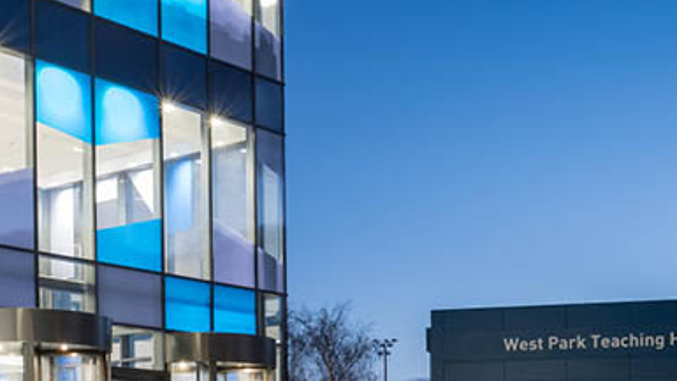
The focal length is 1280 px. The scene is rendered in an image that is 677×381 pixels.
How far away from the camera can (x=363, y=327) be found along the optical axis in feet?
197

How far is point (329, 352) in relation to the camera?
5735cm

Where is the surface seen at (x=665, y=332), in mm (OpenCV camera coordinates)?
(10718, 4660, 41260)

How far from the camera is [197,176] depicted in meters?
26.0

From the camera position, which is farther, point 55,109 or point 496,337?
point 496,337

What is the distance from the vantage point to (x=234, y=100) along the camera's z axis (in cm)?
2701

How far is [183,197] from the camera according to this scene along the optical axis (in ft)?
84.1

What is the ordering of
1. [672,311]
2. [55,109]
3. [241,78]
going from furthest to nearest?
[672,311], [241,78], [55,109]

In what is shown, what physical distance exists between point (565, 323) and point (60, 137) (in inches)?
946

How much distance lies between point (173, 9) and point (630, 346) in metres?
22.3

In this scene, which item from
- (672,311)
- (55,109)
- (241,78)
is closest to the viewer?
(55,109)

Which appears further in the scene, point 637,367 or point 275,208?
point 637,367

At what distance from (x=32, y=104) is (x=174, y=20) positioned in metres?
4.38

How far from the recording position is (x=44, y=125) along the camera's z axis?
898 inches

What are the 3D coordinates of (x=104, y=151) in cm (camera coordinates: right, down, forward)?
(-430, -70, 2392)

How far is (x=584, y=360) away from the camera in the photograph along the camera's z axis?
42475 mm

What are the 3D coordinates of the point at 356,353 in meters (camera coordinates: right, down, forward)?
(0.81, 7.49, 58.22)

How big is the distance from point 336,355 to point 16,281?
37.1 meters

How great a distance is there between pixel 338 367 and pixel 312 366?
181cm

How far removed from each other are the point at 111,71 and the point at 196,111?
94.2 inches

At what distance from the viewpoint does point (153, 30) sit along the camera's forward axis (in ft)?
83.0

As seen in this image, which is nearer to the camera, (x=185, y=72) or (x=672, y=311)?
(x=185, y=72)

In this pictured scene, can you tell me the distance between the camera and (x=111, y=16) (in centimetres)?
2444
